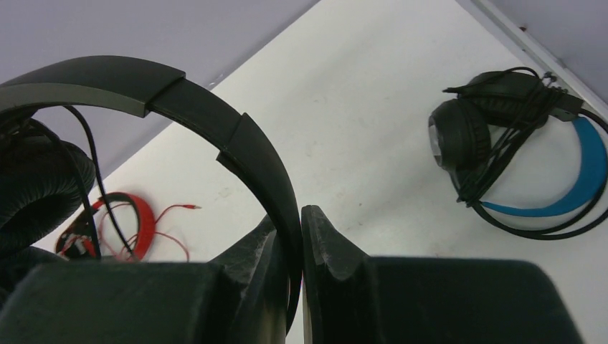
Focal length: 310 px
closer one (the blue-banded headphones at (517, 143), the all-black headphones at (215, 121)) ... all-black headphones
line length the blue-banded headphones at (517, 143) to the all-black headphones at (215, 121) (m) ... 0.386
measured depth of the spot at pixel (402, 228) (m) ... 0.461
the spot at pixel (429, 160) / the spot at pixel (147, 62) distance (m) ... 0.443
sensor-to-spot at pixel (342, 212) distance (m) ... 0.497
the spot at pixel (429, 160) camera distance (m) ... 0.465
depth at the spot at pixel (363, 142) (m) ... 0.506
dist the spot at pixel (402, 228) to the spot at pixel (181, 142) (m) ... 0.456
